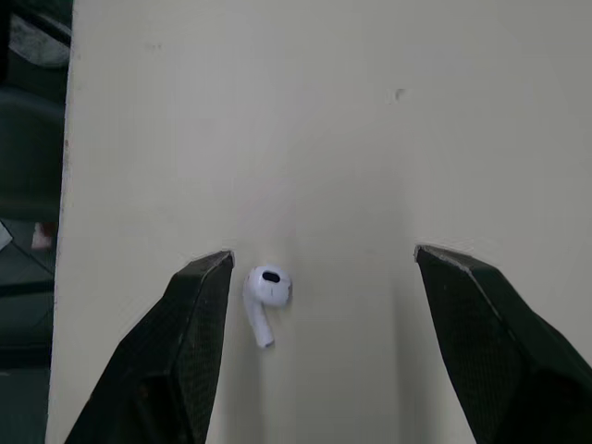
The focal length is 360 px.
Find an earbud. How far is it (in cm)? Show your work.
Location: (265, 294)
Endpoints: (267, 265), (267, 347)
Size in pixels = 347 - 265 = 82 px
Actual size ~ 3.0 cm
Depth = focal length * actual size / size in pixels = 360 * 3.0 / 82 = 13.2 cm
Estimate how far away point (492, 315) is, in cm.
6.5
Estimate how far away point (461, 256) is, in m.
0.089
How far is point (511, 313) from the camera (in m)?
0.065
